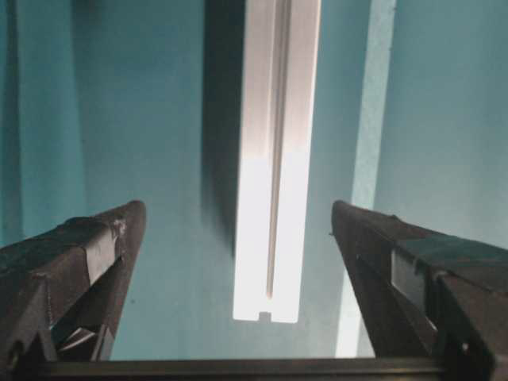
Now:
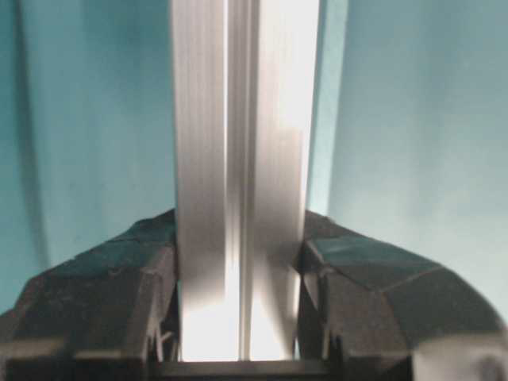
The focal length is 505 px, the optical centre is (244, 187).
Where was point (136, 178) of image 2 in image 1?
hidden
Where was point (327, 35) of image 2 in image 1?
[371, 36]
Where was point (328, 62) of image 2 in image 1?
[371, 69]
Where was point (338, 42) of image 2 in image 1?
[384, 45]
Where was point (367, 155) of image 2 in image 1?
[418, 187]
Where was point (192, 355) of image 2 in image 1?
out of view
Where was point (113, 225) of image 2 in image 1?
hidden
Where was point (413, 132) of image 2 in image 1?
[475, 158]
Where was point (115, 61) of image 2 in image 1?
[108, 64]
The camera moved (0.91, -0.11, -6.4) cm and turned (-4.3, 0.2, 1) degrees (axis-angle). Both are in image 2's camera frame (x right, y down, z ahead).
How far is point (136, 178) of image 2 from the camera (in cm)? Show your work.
Same point in image 1: hidden, so can't triangulate
Depth by eye ≈ 33.0 cm
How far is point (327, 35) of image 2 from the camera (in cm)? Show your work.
Same point in image 1: (371, 36)
Lens distortion: small
Without the rotation = (371, 36) rotated by (4.3, -0.2, -1) degrees = (369, -8)
Shift in y = -8 - 35 = -43 px
Pixels from centre = -8 - 187 = -195 px
Depth = (focal length × move down - pixels from centre × move ahead) / shift = (505 × (-0.11) - (-195) × (-6.4)) / (-43) = (-55.55 - 1248) / (-43) = -1303.55 / (-43) = 30.3 cm
